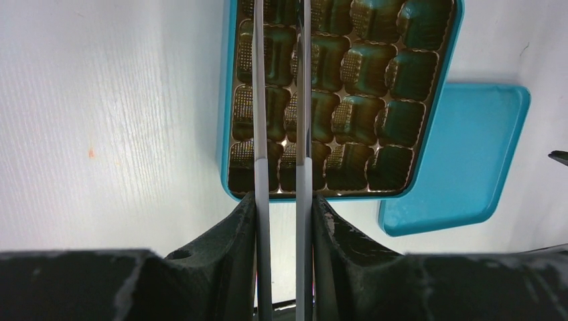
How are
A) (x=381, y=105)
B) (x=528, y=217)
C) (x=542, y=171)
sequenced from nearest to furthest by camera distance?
(x=381, y=105) < (x=542, y=171) < (x=528, y=217)

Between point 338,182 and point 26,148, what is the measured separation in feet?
0.835

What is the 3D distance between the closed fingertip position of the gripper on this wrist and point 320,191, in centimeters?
10.9

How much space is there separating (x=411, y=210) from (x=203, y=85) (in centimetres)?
28.5

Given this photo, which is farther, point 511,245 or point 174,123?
point 511,245

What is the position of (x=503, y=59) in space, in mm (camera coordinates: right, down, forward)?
(246, -118, 328)

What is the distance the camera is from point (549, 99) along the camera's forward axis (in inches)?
14.62

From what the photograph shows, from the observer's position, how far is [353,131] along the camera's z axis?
0.271m

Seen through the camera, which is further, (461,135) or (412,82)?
(461,135)

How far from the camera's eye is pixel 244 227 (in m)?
0.096

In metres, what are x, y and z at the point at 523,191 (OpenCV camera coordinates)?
(0.345, 0.044, 0.421)

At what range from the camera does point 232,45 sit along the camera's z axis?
191 mm

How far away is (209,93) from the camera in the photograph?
0.816ft

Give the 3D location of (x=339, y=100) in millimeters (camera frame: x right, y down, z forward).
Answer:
(45, -55, 260)

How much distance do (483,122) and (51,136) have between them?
442mm

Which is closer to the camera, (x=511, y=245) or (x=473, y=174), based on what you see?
(x=473, y=174)

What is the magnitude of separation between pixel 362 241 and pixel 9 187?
0.929 ft

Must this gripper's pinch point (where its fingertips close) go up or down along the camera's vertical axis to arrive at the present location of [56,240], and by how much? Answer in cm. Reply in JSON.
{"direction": "down", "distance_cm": 5.1}

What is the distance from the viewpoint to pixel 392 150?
0.906 feet

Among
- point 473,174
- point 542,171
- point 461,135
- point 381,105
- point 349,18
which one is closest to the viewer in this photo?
point 349,18

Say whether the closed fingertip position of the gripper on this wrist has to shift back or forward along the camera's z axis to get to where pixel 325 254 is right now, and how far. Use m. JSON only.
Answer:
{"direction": "back", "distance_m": 0.071}

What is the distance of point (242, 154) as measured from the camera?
233 mm

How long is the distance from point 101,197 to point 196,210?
8.2 centimetres

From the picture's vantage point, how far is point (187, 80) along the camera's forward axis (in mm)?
240

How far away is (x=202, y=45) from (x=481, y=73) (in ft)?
0.995

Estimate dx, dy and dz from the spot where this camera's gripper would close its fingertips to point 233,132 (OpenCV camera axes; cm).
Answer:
(-4.0, -4.1, 7.0)
